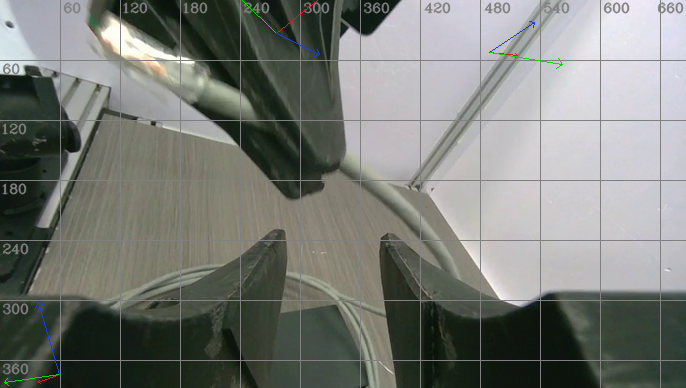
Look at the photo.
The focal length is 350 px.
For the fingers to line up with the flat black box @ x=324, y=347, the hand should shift 0.5 inches left.
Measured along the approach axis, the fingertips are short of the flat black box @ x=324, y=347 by 1.5 inches.
